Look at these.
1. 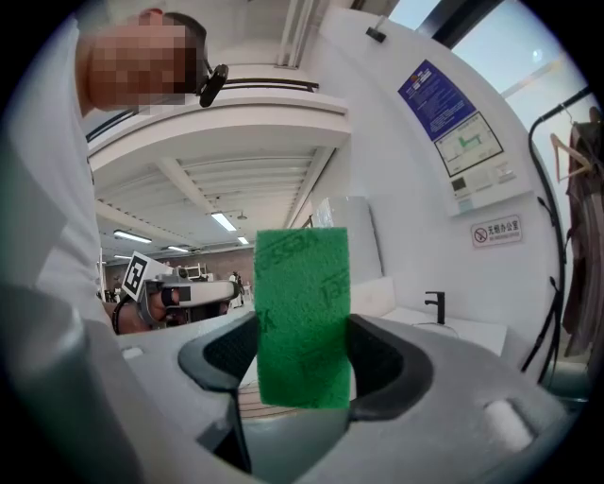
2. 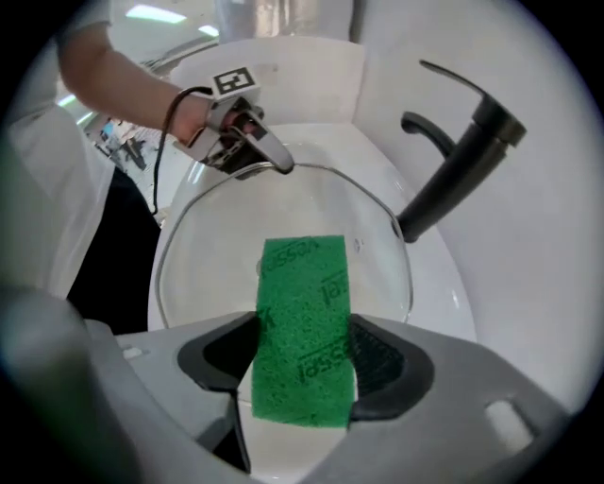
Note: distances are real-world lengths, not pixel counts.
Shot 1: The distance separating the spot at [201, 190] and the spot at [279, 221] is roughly 2.58 m.
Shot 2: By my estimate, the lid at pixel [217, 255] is 0.17 m from the camera.
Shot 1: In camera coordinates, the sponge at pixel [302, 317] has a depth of 0.09 m.
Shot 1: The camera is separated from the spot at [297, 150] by 1.72 m.
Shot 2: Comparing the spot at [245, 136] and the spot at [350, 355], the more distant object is the spot at [245, 136].
